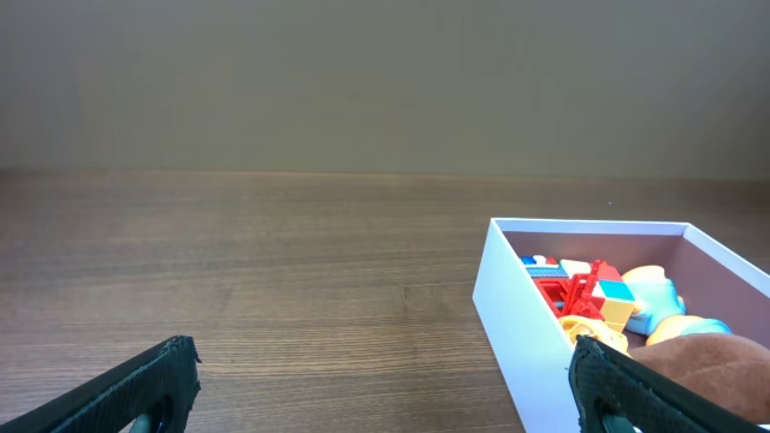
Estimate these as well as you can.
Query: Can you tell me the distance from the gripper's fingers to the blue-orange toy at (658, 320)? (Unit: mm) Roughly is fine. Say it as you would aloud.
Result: Three hundred twenty-seven millimetres
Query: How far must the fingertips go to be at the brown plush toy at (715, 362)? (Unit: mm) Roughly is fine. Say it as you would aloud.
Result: Two hundred thirty-six millimetres
